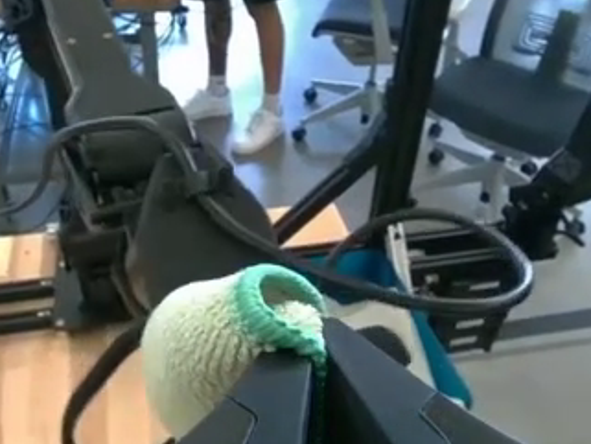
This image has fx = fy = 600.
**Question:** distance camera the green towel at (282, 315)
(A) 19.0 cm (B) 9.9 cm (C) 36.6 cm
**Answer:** (B)

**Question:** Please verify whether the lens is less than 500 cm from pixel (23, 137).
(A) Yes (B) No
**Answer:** (A)

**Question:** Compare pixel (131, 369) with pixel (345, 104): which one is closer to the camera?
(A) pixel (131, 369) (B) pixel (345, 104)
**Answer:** (A)

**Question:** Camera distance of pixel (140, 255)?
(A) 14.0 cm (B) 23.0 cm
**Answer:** (B)

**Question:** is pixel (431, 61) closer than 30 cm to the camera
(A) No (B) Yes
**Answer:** (A)

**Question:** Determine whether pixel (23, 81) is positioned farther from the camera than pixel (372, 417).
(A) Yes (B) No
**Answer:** (A)

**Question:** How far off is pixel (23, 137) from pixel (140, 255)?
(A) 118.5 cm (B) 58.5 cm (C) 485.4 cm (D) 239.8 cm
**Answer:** (D)

